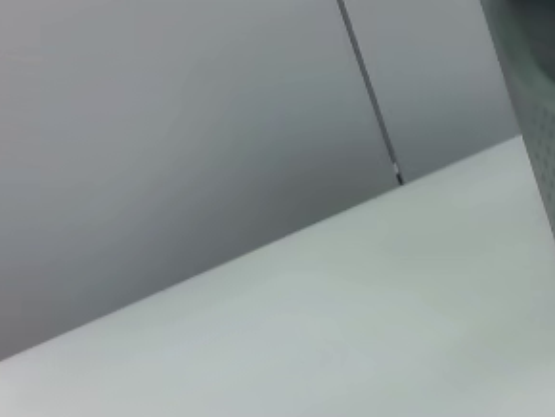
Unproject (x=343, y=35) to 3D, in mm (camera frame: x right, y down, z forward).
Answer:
(47, -124, 838)

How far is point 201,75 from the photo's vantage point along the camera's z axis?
32.95 inches

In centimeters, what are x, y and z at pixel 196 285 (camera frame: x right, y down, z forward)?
(-5.5, 5.2, 77.9)

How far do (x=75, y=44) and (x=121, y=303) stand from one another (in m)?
0.20

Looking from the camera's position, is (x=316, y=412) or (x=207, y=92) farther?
(x=207, y=92)

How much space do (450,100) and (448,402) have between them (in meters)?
0.36

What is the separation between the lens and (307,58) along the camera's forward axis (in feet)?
2.76

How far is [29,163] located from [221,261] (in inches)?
6.32

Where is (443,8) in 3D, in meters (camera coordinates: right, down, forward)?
(0.119, -0.143, 0.839)

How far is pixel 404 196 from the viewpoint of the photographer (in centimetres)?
78.4

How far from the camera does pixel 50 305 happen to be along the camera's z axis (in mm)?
889

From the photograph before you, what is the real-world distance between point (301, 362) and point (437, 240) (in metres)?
0.13

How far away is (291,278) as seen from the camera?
73.5cm

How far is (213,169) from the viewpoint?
863 mm

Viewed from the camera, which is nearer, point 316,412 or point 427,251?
point 316,412

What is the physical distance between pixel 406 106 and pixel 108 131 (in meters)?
0.22

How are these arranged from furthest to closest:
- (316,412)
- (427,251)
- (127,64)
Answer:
1. (127,64)
2. (427,251)
3. (316,412)

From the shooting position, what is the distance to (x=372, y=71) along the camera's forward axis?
2.788ft

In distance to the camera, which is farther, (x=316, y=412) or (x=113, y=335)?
(x=113, y=335)

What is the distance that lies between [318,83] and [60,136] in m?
0.19

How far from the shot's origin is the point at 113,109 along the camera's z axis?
83.8cm

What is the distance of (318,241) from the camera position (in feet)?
2.53

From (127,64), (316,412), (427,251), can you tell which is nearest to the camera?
(316,412)
